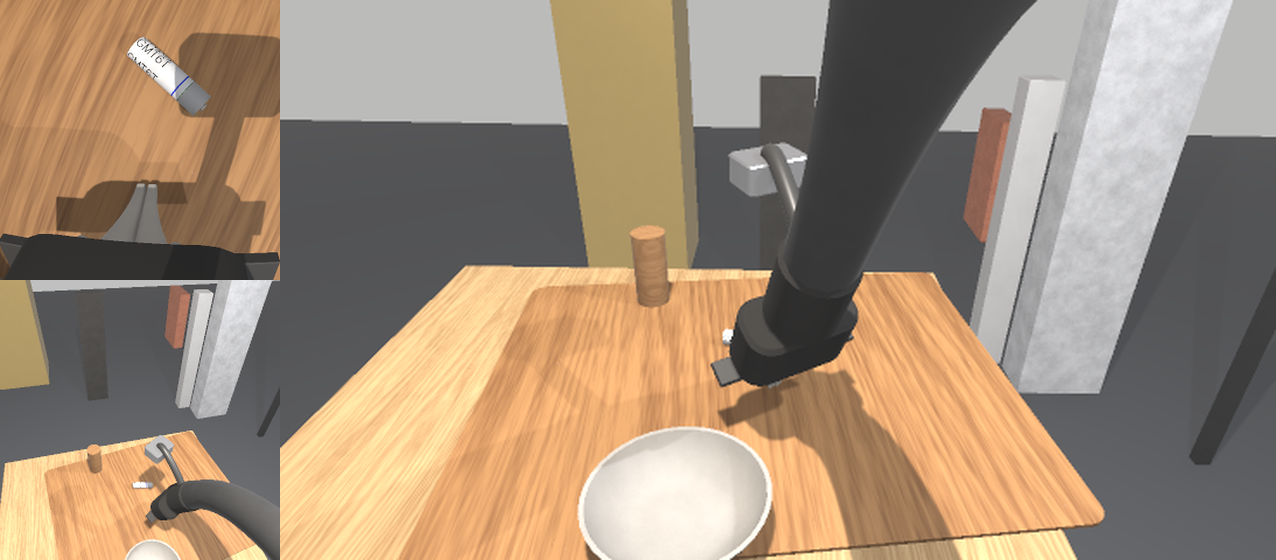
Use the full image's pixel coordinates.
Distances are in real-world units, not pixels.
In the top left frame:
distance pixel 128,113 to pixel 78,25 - 0.063 m
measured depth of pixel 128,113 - 0.169 m
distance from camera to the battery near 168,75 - 0.154 m
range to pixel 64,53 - 0.173 m
